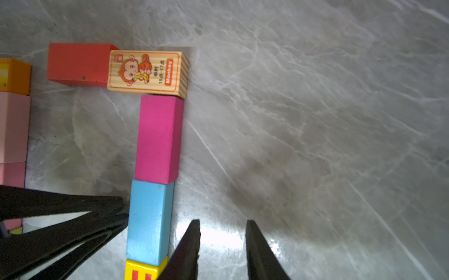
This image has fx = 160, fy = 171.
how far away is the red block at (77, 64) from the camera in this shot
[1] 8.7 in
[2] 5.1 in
[2]

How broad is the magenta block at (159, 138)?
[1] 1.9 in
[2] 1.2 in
[2]

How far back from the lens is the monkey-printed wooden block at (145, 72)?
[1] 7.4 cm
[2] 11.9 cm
[2]

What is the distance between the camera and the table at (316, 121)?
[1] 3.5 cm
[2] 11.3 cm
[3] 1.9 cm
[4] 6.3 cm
[2]

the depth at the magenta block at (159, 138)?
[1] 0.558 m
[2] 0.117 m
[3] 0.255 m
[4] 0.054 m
[2]

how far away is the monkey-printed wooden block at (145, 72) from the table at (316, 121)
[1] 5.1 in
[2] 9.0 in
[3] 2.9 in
[1]

